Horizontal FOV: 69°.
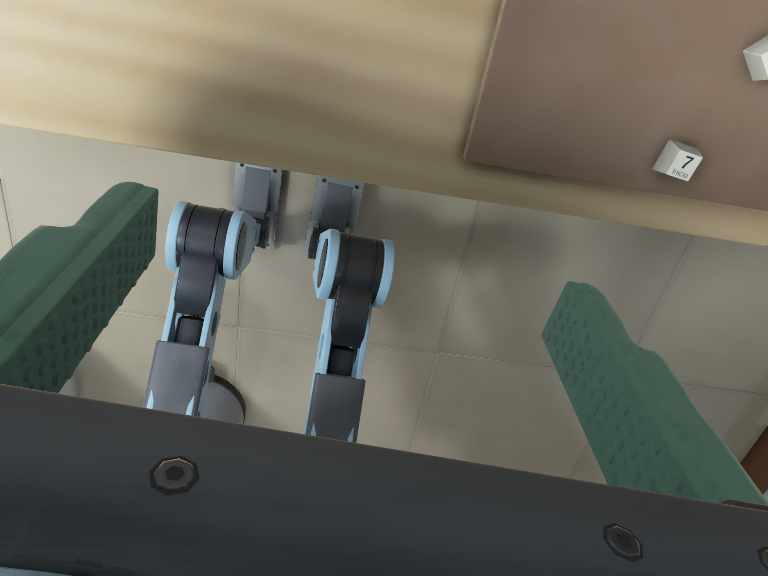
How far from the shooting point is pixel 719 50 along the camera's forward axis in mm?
280

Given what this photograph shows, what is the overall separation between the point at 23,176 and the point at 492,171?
3.791 feet

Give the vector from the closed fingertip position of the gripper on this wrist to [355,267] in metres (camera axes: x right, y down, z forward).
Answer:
(-0.031, -0.020, 0.547)

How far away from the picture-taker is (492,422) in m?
1.52

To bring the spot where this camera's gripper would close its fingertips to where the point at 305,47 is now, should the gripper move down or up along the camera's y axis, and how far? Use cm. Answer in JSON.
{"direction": "up", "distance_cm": 11.7}

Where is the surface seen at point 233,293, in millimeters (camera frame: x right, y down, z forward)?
(-350, 13, 1293)

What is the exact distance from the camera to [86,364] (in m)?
1.39

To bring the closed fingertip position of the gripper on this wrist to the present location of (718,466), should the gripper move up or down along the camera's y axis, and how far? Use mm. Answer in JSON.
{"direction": "down", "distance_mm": 38}

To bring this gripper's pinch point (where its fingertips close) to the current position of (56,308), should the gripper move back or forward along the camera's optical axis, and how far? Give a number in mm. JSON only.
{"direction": "back", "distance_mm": 59}

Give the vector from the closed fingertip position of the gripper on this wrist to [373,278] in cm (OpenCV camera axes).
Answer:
(-0.8, -0.7, 55.5)

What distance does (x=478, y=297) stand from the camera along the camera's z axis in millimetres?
1312

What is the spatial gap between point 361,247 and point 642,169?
0.43 meters

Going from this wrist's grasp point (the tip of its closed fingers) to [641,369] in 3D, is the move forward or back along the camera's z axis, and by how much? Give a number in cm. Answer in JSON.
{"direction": "back", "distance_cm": 3.0}

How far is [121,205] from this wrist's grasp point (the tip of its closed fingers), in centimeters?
6.2

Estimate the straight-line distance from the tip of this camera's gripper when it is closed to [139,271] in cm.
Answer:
5.8

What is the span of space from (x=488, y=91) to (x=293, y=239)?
3.180 feet

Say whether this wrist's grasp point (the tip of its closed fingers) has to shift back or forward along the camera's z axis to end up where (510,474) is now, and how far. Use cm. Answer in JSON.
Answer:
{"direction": "back", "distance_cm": 8.4}

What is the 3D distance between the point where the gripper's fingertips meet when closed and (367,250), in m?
0.56

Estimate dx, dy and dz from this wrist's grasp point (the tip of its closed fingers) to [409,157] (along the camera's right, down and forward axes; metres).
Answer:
(0.019, -0.068, 0.161)

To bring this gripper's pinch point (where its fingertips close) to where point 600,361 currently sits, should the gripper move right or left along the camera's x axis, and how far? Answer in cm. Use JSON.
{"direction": "right", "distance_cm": 5.6}
